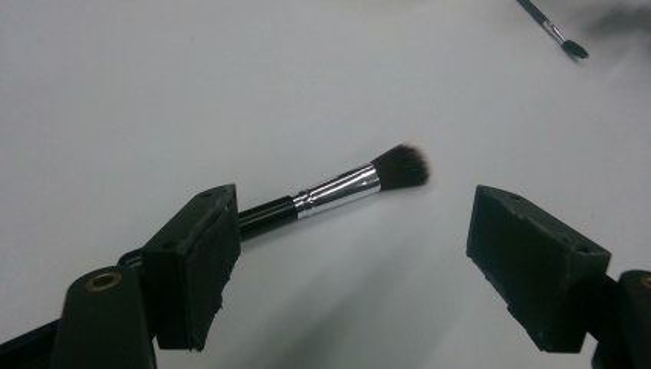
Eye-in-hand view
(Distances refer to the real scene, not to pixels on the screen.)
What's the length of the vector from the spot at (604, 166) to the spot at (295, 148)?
19.8 centimetres.

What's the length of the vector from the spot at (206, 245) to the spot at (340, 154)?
12.3 centimetres.

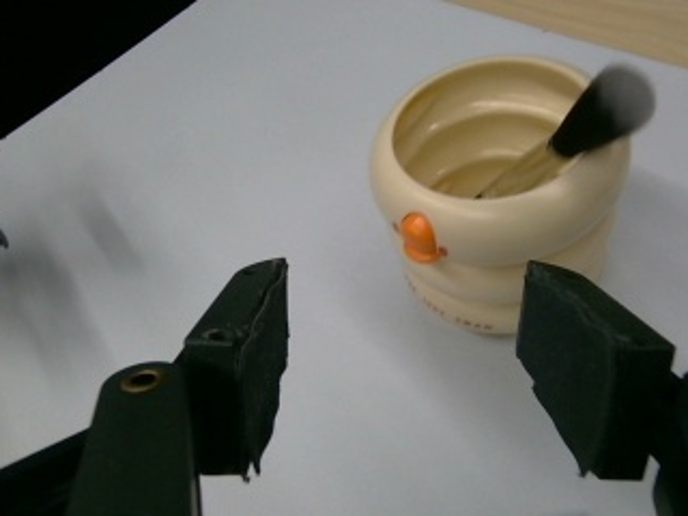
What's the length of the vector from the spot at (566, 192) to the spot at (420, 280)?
8.4 centimetres.

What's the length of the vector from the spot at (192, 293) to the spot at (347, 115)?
17.7 centimetres.

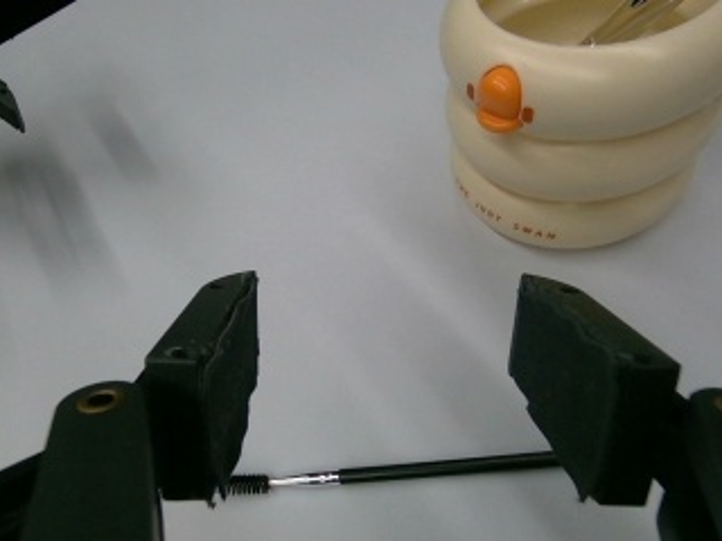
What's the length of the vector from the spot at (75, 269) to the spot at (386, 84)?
22.5 centimetres.

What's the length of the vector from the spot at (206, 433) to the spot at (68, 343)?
23.8 centimetres.

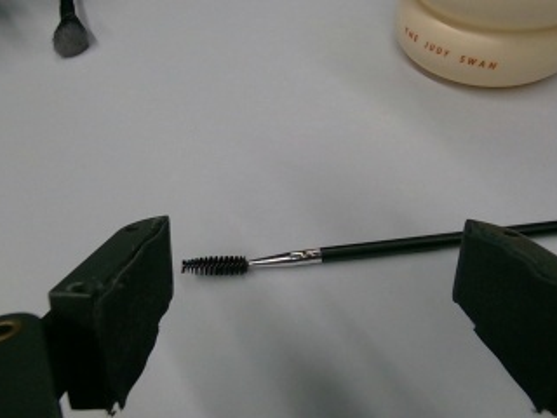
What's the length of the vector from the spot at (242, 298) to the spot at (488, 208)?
11.0 centimetres.

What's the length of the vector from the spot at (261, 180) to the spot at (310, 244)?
4.3 centimetres.

